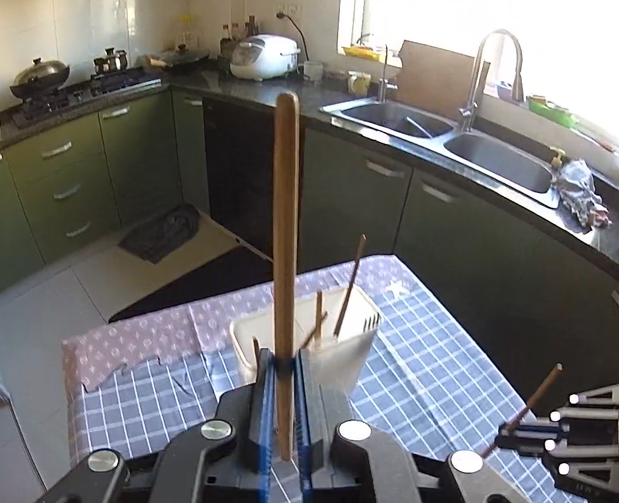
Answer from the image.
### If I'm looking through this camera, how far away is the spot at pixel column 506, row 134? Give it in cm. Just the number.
117.1

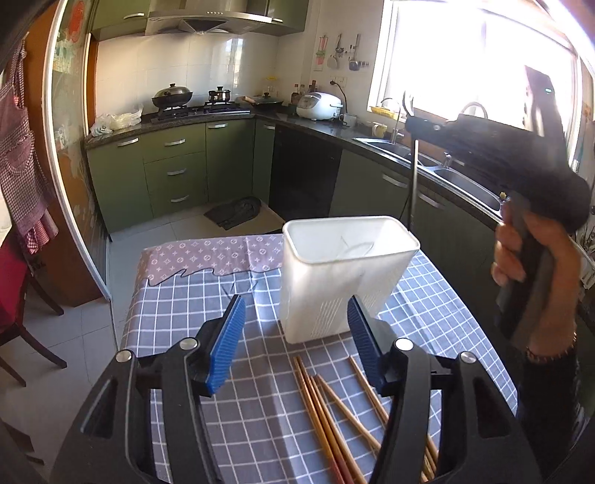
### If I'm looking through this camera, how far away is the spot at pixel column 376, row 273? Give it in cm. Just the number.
22.2

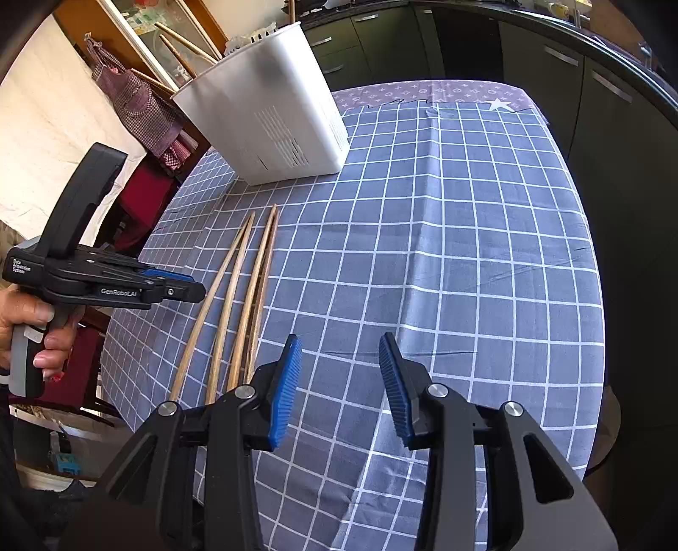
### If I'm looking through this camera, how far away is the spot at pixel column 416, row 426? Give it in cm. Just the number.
6.6

